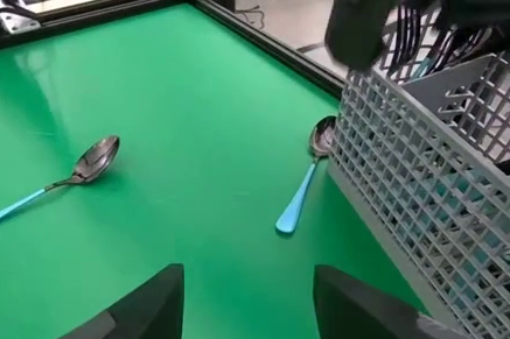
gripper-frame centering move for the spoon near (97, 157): left 0.13 m / down 0.03 m
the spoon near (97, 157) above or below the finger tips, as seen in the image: above
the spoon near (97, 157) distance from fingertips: 0.32 m
